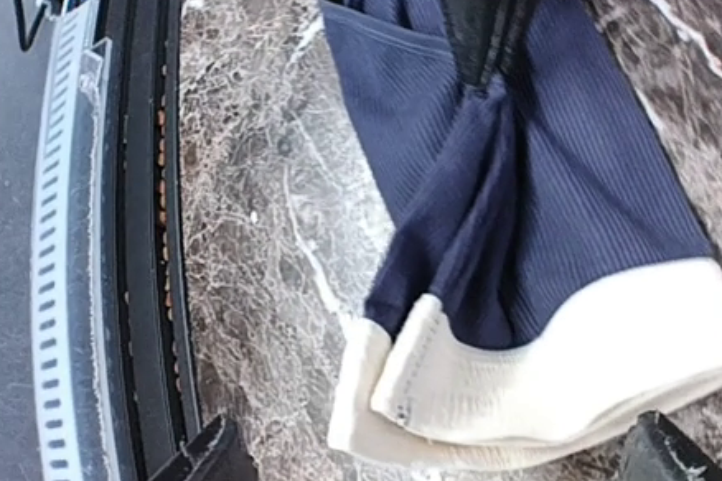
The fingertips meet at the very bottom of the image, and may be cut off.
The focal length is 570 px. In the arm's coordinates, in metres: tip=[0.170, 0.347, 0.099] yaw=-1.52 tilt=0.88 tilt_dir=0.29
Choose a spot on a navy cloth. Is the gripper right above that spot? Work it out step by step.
Navy cloth: at (528, 186)
Where the gripper would land: (501, 449)
Offset right in the picture ≈ 0.011 m
Offset up in the picture ≈ 0.083 m
Picture right, in the arm's axes = (cos(yaw), sin(yaw)) = (cos(-1.52), sin(-1.52)) = (0.051, -0.999)
Picture up, in the arm's axes = (-sin(yaw), cos(yaw)) = (0.999, 0.051)
Move = offset right × picture right + offset up × picture up = 0.011 × (0.051, -0.999) + 0.083 × (0.999, 0.051) = (0.083, -0.007) m
Goal = tip + move = (0.170, 0.347) + (0.083, -0.007) = (0.253, 0.340) m
Distance to move = √(0.083² + (-0.007)²) = 0.083 m
Lined up (within 0.02 m)? 0.083 ≥ 0.02, so no
